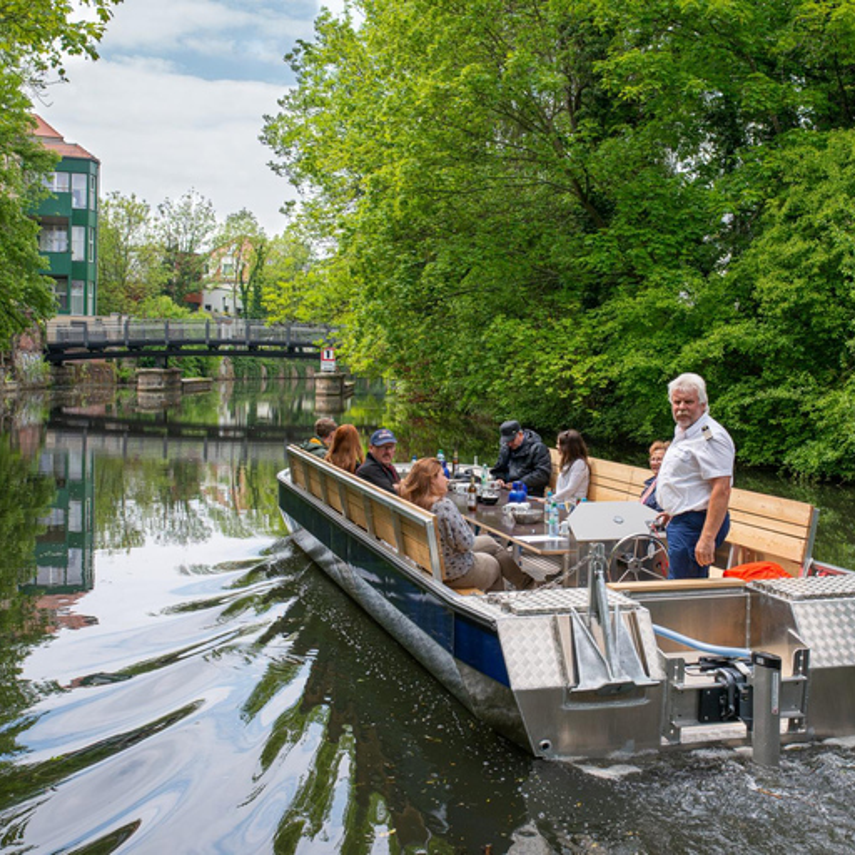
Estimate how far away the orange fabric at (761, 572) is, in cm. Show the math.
Endpoints: (723, 574), (786, 569)
Actual size ≈ 37.2 cm
Size in pixels = √((786 - 723)² + (574 - 569)²) = 63 px
Focal length ≈ 1000 px
Distance from the camera = focal length × actual size / size in pixels = 1000 × 37.2 / 63 = 590.5 cm
